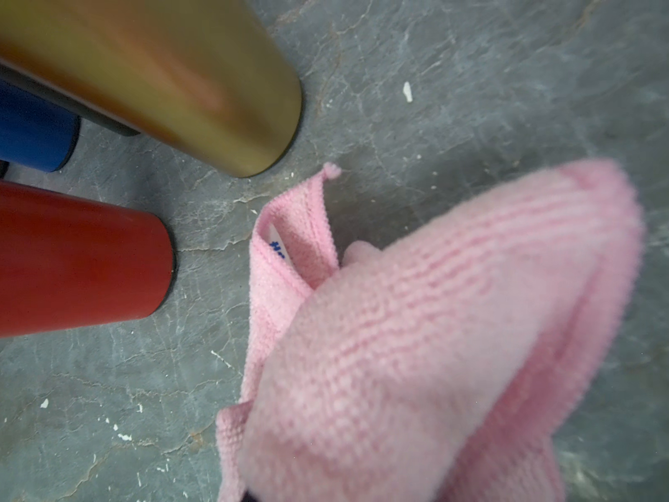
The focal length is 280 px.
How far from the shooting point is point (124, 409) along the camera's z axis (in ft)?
0.56

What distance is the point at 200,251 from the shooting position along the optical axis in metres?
0.16

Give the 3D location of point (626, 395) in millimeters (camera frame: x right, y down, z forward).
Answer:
(91, 42, 96)

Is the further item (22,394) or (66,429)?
(22,394)

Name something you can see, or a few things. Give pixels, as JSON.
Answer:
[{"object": "pink cloth", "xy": [438, 348]}]

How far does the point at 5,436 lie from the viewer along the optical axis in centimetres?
21.8

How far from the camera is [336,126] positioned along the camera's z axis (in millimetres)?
136

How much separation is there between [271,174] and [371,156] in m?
0.05

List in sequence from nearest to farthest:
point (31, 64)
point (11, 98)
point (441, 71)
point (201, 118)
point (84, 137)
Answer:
1. point (31, 64)
2. point (201, 118)
3. point (441, 71)
4. point (11, 98)
5. point (84, 137)

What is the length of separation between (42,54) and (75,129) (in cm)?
20.4

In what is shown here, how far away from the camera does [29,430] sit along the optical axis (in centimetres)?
20.6

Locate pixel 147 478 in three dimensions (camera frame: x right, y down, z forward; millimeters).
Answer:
(-114, 128, 160)

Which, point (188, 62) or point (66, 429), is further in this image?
point (66, 429)

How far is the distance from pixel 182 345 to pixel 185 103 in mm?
125

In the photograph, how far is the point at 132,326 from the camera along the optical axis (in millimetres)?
174

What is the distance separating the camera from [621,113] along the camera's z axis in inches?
4.03

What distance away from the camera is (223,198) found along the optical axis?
156 millimetres

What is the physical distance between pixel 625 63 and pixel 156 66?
153 millimetres
